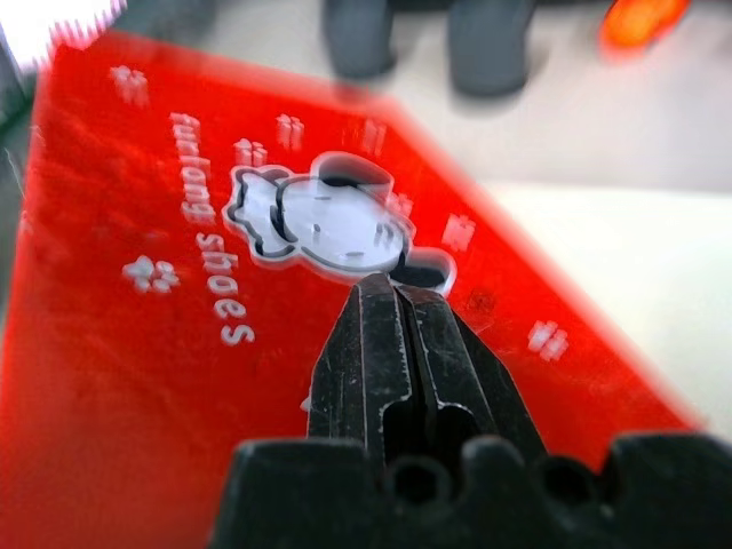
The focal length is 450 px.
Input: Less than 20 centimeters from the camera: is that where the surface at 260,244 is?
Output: Yes
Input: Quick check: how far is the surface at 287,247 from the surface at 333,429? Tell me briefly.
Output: Roughly 8.6 centimeters in a straight line.
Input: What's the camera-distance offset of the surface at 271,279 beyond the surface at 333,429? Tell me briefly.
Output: Close to 6.9 centimeters.
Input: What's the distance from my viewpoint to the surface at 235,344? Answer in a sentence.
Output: It's 11.3 centimeters away.
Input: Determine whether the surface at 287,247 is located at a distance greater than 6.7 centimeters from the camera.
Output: Yes
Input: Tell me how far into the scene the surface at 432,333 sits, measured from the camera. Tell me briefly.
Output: Around 7.3 centimeters.
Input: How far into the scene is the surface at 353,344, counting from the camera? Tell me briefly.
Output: Somewhere near 7.2 centimeters.
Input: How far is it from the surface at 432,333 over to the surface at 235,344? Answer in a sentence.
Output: They're about 5.9 centimeters apart.
